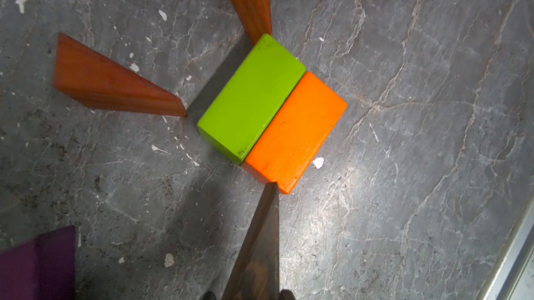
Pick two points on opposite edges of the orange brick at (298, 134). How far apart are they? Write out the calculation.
Actual span ≈ 2.9 cm
Edges: (273, 118), (319, 149)
Apparent span = √((319 - 273)² + (149 - 118)²) = 55 px
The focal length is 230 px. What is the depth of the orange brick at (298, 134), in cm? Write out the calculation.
Depth = focal length × actual span / apparent span = 230 × 2.9 / 55 = 12.1 cm
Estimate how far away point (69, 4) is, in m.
0.14
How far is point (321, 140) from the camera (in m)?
0.12
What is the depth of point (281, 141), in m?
0.12
